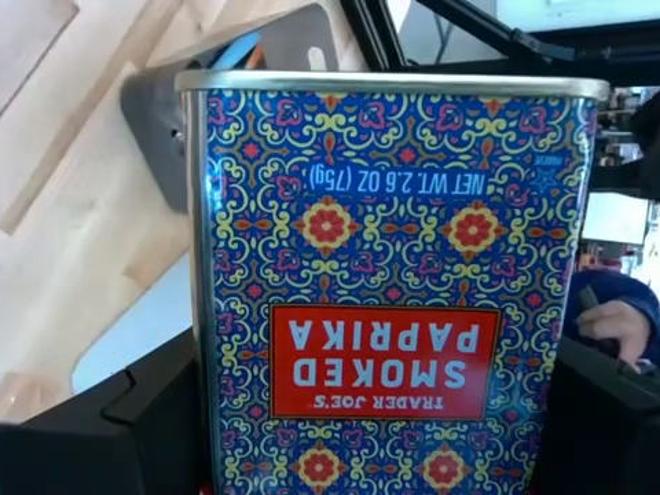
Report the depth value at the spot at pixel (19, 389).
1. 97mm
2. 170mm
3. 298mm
3
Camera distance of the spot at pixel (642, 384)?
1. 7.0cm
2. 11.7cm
1
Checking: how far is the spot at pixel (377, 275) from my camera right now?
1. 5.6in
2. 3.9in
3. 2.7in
3
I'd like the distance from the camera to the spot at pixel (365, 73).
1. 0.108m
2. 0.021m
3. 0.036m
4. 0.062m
4
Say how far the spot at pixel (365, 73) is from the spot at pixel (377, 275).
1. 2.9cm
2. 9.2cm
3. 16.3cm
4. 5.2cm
1
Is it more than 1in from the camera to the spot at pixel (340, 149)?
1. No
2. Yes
2
